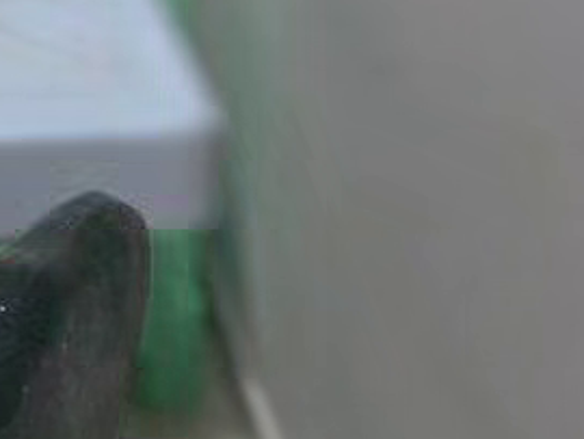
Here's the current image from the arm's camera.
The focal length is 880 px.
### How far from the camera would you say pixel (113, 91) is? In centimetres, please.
Estimated at 33.6 centimetres.

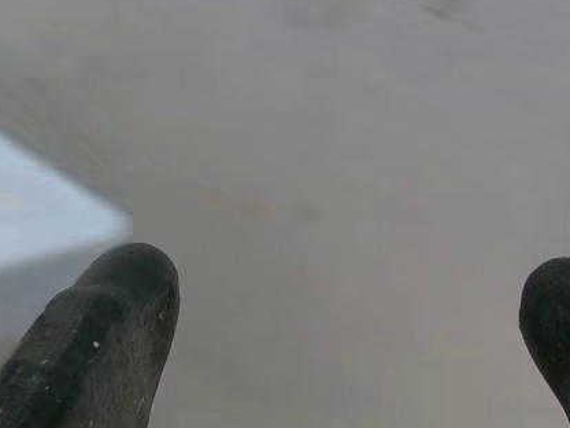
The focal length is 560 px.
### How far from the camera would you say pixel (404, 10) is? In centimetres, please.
Estimated at 36.3 centimetres.

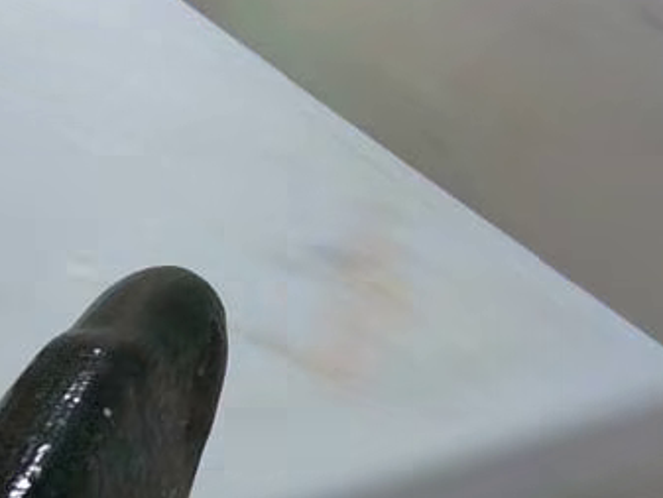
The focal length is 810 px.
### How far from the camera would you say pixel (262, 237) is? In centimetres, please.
Estimated at 33.5 centimetres.

